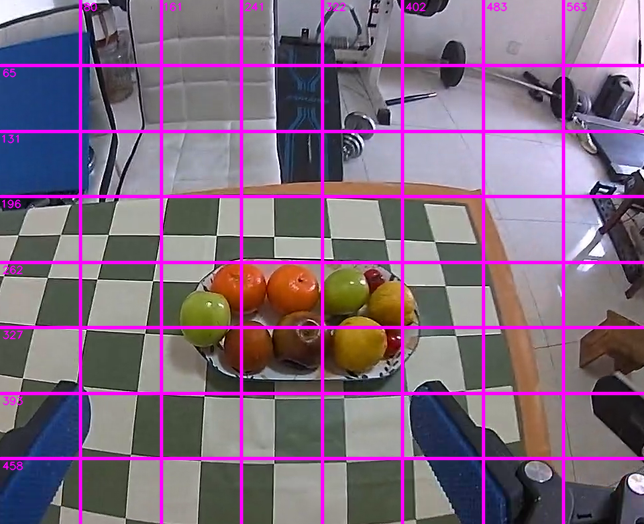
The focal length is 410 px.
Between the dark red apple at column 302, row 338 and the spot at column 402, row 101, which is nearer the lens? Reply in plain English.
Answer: For the spot at column 402, row 101 versus the dark red apple at column 302, row 338, closer to the camera is the dark red apple at column 302, row 338.
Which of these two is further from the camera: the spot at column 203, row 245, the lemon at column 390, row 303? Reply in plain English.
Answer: Given the spot at column 203, row 245 and the lemon at column 390, row 303, the farther one from the lens is the spot at column 203, row 245.
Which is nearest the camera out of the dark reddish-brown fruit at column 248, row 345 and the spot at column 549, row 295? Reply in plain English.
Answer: In the comparison between the dark reddish-brown fruit at column 248, row 345 and the spot at column 549, row 295, the closer to the camera is the dark reddish-brown fruit at column 248, row 345.
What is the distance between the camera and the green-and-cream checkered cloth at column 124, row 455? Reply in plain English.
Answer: The depth of the green-and-cream checkered cloth at column 124, row 455 is 0.384m.
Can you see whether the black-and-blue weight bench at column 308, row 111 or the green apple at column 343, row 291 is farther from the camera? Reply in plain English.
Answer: From the camera's viewpoint, the farther of the black-and-blue weight bench at column 308, row 111 and the green apple at column 343, row 291 is the black-and-blue weight bench.
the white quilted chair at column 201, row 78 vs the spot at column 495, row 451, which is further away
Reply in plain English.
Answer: Given the white quilted chair at column 201, row 78 and the spot at column 495, row 451, the farther one from the lens is the white quilted chair at column 201, row 78.
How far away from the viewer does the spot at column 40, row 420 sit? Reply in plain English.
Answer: The spot at column 40, row 420 is at a depth of 0.076m.
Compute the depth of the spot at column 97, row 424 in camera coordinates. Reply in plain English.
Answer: From the lens, the spot at column 97, row 424 is about 0.396m away.
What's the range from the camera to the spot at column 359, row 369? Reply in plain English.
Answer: Measured from the camera, the spot at column 359, row 369 is 0.445m away.
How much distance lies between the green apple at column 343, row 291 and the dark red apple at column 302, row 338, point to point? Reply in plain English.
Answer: The estimated distance from the dark red apple at column 302, row 338 to the green apple at column 343, row 291 is 0.082m.
